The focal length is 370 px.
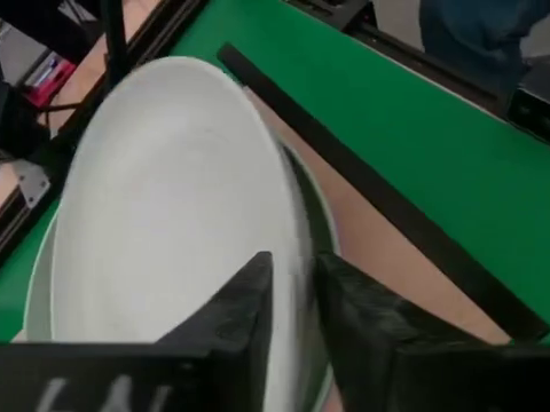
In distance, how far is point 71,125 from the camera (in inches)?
21.55

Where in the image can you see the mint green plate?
(320, 223)

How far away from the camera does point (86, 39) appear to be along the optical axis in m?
0.67

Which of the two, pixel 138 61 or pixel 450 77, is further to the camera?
pixel 138 61

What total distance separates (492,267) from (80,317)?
0.29 meters

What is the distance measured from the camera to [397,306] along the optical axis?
72 mm

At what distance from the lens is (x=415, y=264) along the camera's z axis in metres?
0.16

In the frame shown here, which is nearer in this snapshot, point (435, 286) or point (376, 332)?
point (376, 332)

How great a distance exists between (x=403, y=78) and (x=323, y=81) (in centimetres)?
8.1

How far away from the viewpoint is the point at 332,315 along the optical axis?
0.09 m

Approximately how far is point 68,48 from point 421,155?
2.120 feet

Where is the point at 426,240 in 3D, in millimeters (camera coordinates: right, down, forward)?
(55, 13, 136)

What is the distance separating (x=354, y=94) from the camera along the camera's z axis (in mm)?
373

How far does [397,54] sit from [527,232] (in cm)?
20.3

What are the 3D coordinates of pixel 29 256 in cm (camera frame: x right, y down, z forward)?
(-36.5, 7.6, 53.4)

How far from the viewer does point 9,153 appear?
471mm

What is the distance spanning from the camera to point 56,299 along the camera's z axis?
218 millimetres

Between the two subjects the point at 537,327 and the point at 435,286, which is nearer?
the point at 537,327
